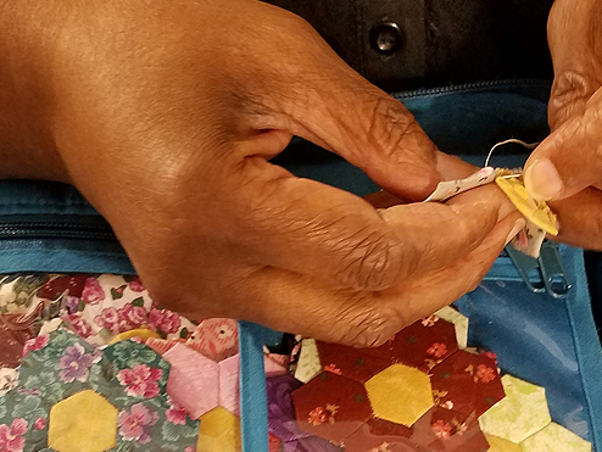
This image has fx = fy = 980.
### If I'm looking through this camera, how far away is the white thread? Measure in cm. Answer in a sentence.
I'd say 38.4 centimetres.

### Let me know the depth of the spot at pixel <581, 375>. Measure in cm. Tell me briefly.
39.2 centimetres from the camera.

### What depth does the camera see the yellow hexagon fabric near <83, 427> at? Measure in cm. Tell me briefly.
Looks like 36.0 centimetres.

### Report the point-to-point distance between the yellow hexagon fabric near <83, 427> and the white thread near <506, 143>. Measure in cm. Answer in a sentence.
They're about 19.3 centimetres apart.

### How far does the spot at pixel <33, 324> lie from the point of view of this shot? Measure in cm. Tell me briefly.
Around 36.6 centimetres.

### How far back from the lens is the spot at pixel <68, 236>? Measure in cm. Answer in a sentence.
Its depth is about 37.1 centimetres.

